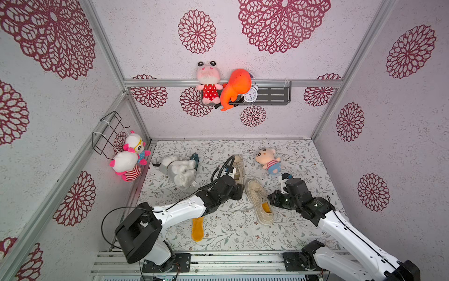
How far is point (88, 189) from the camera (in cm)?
73.4
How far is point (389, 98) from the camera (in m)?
0.714
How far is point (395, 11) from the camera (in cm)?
69.1
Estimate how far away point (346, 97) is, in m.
0.959
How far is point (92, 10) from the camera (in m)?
0.704
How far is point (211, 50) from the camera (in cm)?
83.6
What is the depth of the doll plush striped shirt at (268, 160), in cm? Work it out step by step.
Physical span ≈ 14.4 cm
Endpoints: (268, 148), (268, 171)
Span in the image = 171 − 148 = 23 px
Focal length ≈ 170 px
Distance = focal length × physical span / span in the image = 170 × 14.4 / 23 = 106.4 cm
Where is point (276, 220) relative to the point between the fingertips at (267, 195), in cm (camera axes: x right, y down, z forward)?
6.2, 14.0, 6.9
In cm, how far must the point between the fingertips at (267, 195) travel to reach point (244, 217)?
17.9
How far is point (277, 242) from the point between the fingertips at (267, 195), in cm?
22.5
